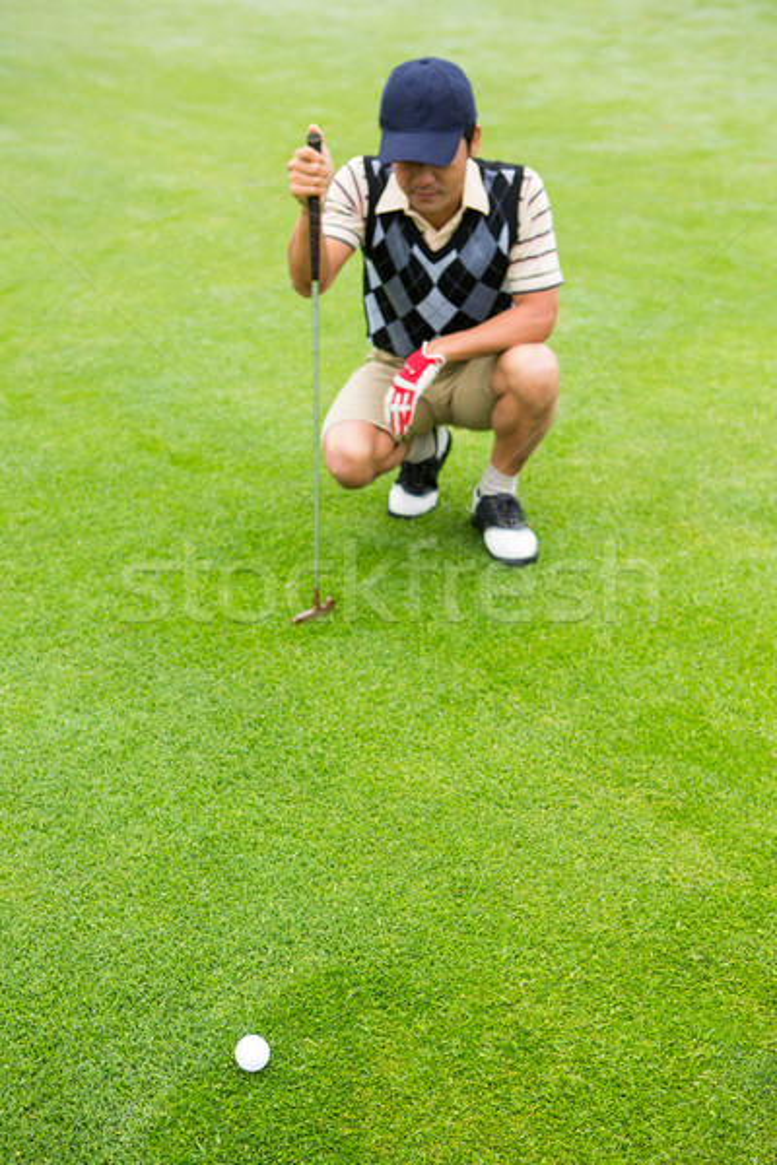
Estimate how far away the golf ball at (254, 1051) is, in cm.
165.6
